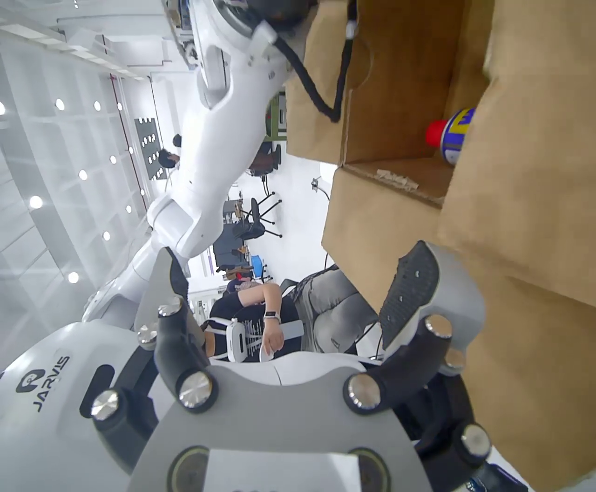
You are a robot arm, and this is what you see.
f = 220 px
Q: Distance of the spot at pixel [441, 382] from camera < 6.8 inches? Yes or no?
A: yes
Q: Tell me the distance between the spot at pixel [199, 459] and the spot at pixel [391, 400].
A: It's about 2 inches.
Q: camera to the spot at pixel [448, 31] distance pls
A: The camera is 9 inches from the spot at pixel [448, 31].
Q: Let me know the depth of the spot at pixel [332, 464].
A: About 2 inches from the camera.
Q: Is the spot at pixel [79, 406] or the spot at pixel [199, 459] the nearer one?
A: The spot at pixel [199, 459] is in front.
